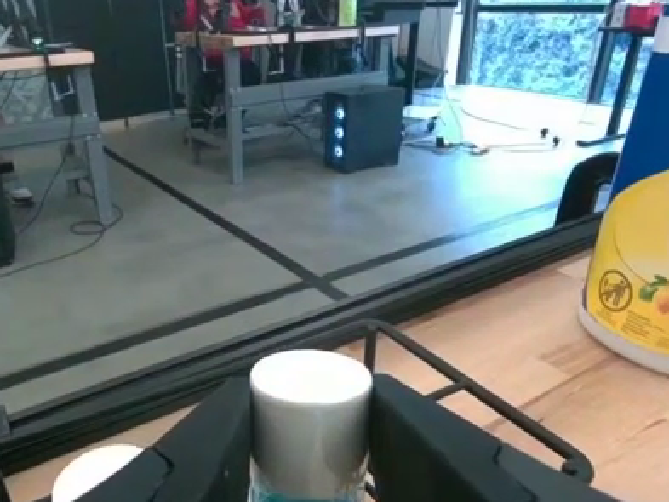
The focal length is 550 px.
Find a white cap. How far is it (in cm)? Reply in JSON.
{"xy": [310, 382], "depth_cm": 9.9}
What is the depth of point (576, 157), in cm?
383.5
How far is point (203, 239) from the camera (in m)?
2.810
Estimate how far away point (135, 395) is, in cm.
27.8
